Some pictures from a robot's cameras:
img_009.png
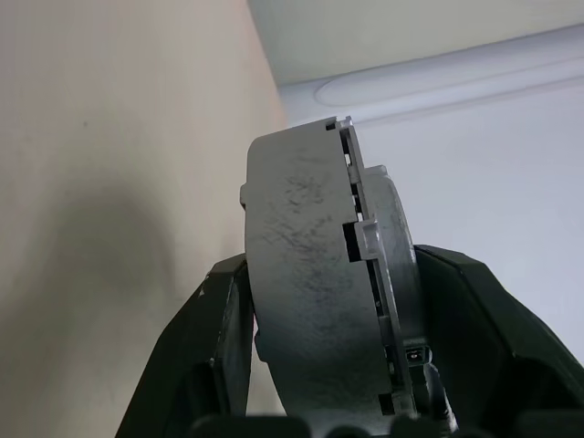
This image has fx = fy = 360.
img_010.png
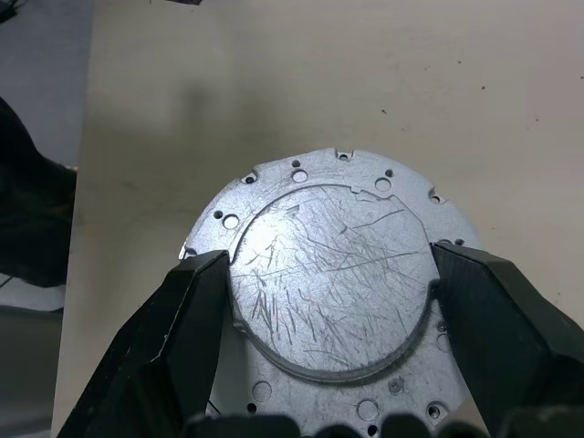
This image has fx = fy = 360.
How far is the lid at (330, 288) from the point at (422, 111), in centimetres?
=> 11.8 centimeters.
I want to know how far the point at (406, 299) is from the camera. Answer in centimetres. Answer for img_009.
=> 8.3 centimeters.
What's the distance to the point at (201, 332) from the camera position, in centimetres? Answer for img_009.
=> 6.7 centimeters.
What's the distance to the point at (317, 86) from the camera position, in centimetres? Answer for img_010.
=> 18.2 centimeters.
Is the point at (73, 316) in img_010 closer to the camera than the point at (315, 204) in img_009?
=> No.
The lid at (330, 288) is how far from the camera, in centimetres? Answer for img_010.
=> 9.4 centimeters.
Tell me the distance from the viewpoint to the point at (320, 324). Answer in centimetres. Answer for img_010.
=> 8.9 centimeters.
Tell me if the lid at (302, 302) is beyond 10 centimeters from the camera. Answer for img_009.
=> No.
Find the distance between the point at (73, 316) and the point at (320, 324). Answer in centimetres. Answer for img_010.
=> 10.2 centimeters.
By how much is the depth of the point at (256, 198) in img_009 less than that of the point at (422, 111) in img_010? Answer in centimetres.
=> 8.0 centimeters.
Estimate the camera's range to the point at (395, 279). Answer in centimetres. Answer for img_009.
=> 8.4 centimeters.
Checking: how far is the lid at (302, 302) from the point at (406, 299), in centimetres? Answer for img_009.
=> 2.5 centimeters.
